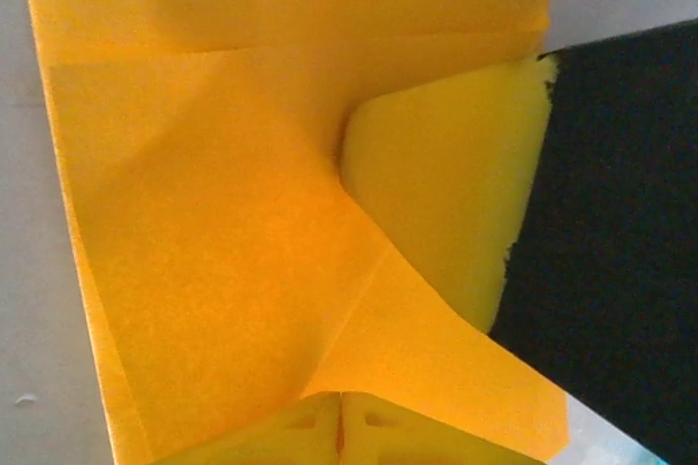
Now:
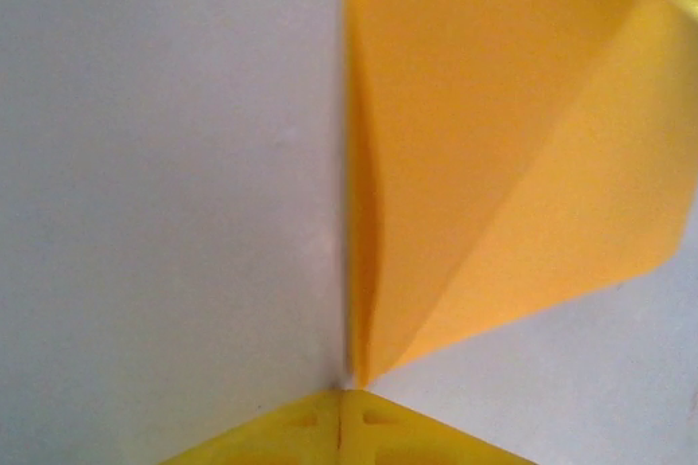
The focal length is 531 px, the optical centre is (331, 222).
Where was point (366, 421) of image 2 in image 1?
on the gripper
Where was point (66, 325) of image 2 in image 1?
out of view
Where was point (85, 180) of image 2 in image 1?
out of view
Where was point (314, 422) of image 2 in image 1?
on the gripper
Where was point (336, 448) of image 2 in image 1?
on the gripper
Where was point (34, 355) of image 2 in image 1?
out of view
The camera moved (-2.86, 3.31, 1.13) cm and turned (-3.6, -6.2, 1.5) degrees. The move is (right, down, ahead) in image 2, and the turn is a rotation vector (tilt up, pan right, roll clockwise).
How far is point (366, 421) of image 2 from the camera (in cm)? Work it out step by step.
Match in image 1: it moves with the camera, so can't triangulate
Depth: about 8.0 cm
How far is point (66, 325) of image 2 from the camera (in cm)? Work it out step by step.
Match in image 1: out of view, so can't triangulate
Depth: about 6.6 cm
